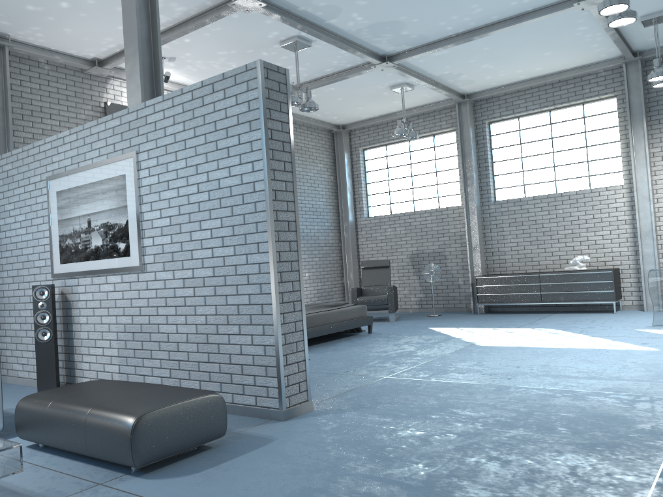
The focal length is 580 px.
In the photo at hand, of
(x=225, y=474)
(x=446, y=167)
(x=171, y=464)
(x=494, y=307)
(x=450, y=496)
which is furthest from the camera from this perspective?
(x=446, y=167)

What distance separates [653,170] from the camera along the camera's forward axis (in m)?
9.01

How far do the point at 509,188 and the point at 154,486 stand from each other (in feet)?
29.7

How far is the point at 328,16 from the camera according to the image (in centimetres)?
688

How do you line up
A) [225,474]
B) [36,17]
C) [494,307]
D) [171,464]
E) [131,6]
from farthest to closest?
1. [494,307]
2. [36,17]
3. [131,6]
4. [171,464]
5. [225,474]

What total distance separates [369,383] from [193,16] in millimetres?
4555

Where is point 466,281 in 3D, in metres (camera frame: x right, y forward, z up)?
(2.54, 10.89, -0.63)

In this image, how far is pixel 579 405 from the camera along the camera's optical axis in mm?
3810

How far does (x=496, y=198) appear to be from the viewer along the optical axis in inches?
421

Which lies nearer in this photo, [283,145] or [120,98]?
[283,145]

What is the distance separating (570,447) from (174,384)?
9.78 ft

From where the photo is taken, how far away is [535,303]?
9.60m

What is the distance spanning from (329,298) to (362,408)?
7.75m

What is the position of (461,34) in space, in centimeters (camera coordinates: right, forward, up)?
(173, 765, 284)

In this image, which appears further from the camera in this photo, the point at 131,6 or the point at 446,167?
the point at 446,167

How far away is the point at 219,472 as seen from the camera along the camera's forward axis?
3.00 m

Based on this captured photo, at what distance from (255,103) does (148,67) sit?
158 centimetres

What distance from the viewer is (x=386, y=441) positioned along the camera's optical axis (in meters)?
3.32

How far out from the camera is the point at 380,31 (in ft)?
24.4

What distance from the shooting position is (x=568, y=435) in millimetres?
3210

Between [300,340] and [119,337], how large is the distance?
1881 mm

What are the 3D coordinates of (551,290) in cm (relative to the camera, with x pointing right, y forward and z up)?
(361, 945, -69)

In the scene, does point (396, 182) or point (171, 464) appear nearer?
point (171, 464)
